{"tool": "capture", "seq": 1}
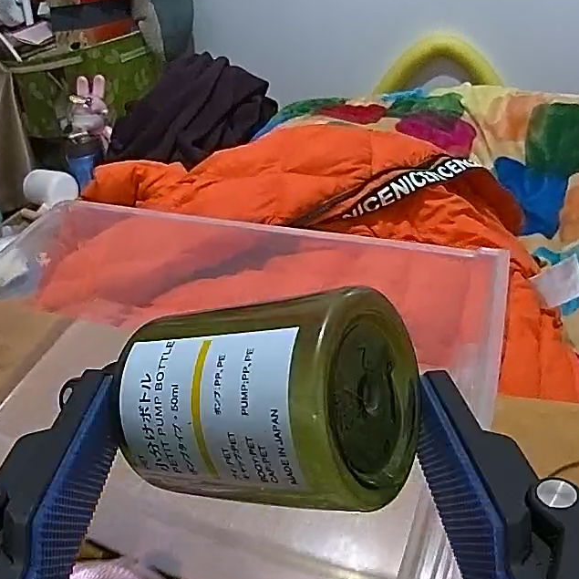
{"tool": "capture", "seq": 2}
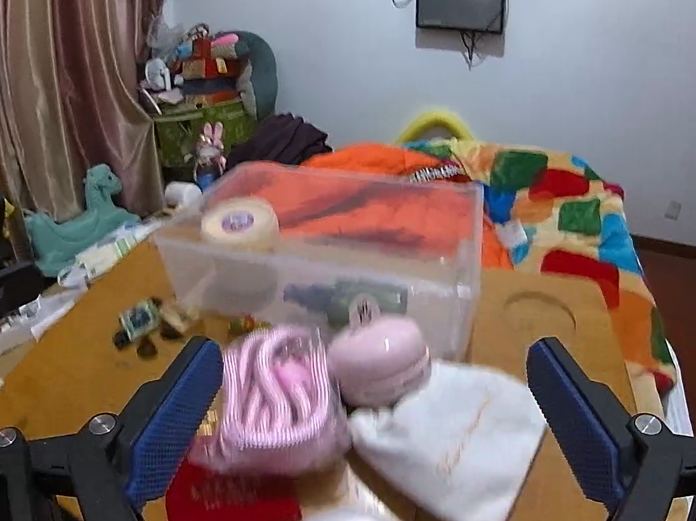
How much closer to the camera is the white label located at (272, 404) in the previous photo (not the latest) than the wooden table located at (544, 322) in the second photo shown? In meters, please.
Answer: 0.228 meters
